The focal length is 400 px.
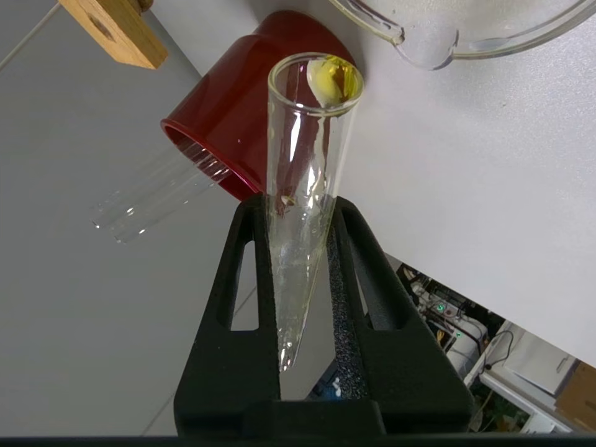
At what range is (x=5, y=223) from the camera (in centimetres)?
33.2

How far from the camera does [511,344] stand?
97.08 inches

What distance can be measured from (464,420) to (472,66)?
0.15 meters

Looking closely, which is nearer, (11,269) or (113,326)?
(11,269)

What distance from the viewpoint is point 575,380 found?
2.15 meters

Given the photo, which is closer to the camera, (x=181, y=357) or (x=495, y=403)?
(x=181, y=357)

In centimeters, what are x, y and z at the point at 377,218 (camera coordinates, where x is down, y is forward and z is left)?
(-0.5, 42.9, -8.1)

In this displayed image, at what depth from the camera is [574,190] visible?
19.9 centimetres

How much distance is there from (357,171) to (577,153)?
0.631 ft

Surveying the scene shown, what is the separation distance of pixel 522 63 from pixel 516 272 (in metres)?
0.20

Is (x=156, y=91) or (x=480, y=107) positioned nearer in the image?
(x=480, y=107)

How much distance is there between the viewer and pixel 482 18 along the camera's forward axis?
0.11 meters

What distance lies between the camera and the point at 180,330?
0.54 meters

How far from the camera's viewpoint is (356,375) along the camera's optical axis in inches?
3.14

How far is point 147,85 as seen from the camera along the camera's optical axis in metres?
0.38

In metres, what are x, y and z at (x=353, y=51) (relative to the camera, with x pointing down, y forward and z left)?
(-0.092, 0.215, -0.029)

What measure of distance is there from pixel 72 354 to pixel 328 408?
1.526 feet
